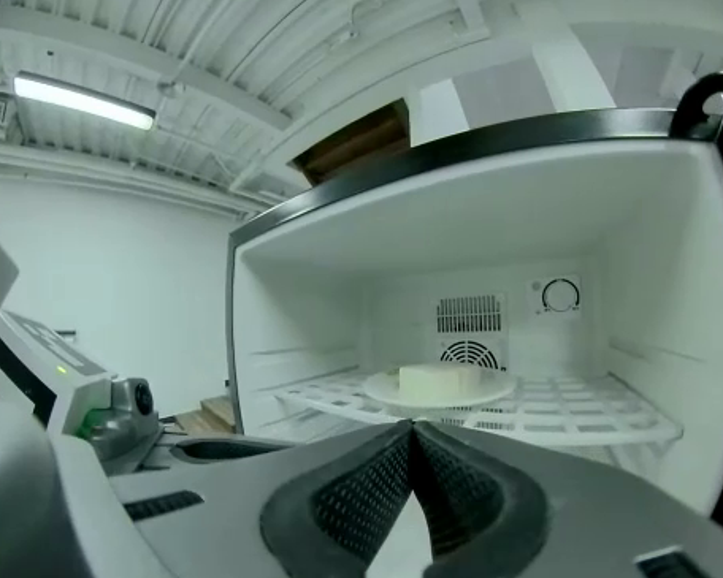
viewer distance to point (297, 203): 21.4 centimetres
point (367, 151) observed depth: 262.8 centimetres
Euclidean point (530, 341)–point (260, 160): 327.2 centimetres
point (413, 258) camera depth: 28.9 centimetres
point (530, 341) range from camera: 26.1 centimetres
